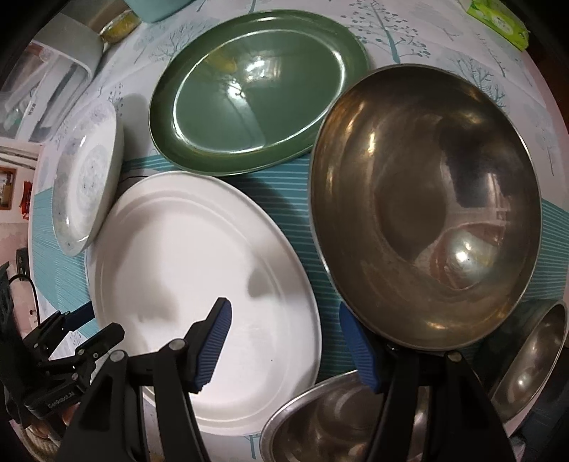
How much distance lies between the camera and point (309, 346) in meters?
0.118

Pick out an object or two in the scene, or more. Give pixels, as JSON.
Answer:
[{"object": "large steel bowl", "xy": [427, 205]}, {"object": "clear container", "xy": [46, 81]}]

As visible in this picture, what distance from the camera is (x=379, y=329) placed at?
74mm

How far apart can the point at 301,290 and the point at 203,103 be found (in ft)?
0.534

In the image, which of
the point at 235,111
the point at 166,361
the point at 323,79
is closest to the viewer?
the point at 166,361

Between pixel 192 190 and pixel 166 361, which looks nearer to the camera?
pixel 166 361

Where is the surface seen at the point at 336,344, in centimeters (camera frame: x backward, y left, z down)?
(-13.5, -3.5, 6.9)

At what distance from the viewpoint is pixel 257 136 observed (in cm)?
13.6

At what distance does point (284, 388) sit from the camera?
0.126 m

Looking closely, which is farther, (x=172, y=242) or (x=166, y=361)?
(x=172, y=242)

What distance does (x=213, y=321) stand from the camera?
8.7cm

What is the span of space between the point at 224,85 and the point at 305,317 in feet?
0.607

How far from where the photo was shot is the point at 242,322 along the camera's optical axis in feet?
0.474

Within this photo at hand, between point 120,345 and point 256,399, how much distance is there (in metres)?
0.172

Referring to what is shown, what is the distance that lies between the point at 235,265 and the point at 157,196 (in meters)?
0.088

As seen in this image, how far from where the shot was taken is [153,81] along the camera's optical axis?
0.508 ft

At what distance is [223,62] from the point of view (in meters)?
0.135

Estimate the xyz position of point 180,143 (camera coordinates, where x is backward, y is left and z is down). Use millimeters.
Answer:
(-143, 82, -80)
